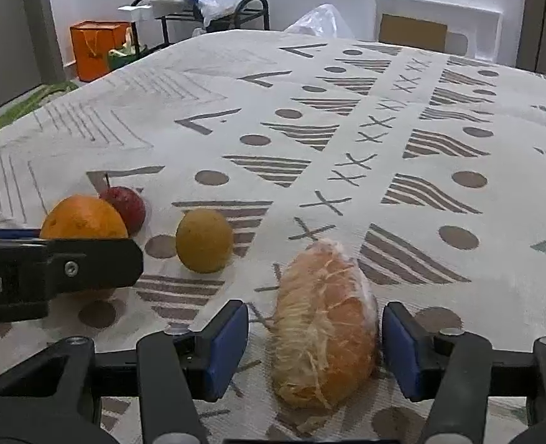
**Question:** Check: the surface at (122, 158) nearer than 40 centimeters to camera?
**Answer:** yes

